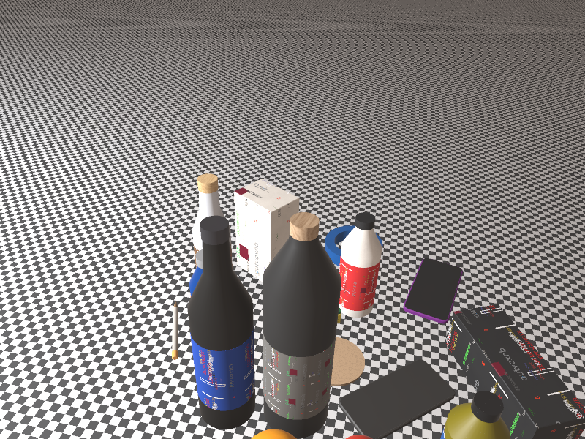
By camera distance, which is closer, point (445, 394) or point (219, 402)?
point (219, 402)

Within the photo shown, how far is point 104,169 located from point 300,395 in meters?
0.86

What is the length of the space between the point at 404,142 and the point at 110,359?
3.240 feet

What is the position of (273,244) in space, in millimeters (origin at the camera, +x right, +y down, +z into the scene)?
(-31, 41, 841)

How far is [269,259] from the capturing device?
85.8 cm

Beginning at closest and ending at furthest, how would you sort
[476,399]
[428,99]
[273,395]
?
1. [476,399]
2. [273,395]
3. [428,99]

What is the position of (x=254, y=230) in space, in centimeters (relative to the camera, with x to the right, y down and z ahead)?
(-6.4, 1.8, 85.5)

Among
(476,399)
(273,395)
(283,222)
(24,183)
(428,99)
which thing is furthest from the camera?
(428,99)

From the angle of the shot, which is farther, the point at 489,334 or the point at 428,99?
the point at 428,99

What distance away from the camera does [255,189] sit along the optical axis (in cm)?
85.9

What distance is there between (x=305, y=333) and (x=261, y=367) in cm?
23.1

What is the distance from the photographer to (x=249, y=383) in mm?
635

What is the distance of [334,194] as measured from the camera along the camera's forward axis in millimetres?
1166

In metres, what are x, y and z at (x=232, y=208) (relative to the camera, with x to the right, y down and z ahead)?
(-0.133, -0.023, 1.105)

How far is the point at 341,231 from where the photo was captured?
3.284 feet

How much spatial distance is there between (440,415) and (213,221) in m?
0.42

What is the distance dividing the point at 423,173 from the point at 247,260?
1.896ft

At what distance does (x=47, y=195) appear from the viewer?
113.0 cm

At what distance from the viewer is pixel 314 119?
1539mm

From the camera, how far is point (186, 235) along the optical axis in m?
1.02

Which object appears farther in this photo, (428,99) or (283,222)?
(428,99)

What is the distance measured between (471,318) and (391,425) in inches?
7.92

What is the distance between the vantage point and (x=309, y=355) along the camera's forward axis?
56.4 cm
